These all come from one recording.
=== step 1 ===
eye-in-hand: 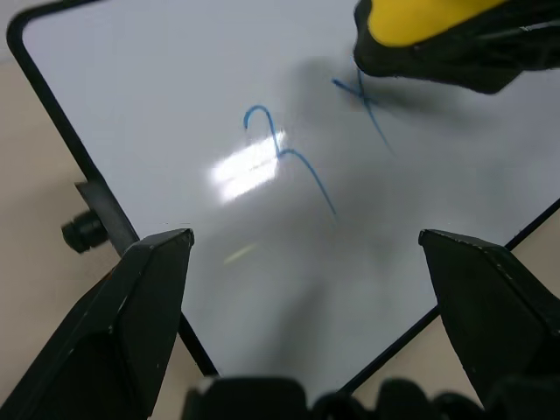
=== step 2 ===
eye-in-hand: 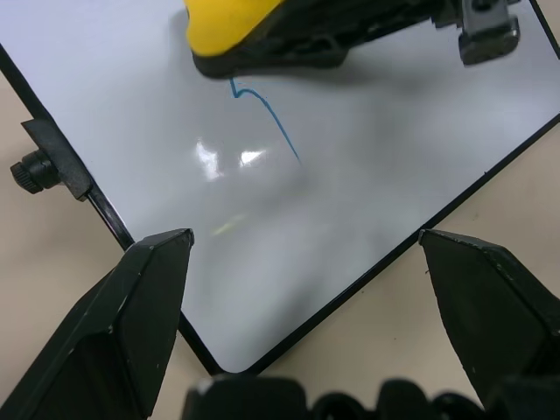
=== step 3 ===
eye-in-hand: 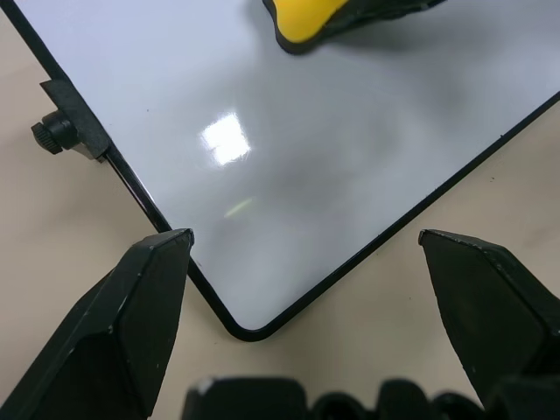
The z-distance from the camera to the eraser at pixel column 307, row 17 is 13.9 cm.
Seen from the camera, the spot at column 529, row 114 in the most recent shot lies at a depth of 19.2 cm.
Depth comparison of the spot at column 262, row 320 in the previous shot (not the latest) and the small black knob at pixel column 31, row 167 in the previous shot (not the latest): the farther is the spot at column 262, row 320 in the previous shot (not the latest).
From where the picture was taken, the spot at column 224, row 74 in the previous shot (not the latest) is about 14.9 cm away.
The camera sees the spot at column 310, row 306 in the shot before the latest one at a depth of 15.4 cm.
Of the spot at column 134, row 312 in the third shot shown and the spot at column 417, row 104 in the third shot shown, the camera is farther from the spot at column 417, row 104 in the third shot shown.
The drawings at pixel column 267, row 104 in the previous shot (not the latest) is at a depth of 15.6 cm.
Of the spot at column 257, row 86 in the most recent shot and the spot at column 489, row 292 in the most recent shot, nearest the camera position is the spot at column 489, row 292 in the most recent shot.
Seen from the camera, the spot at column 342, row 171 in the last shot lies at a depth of 15.9 cm.
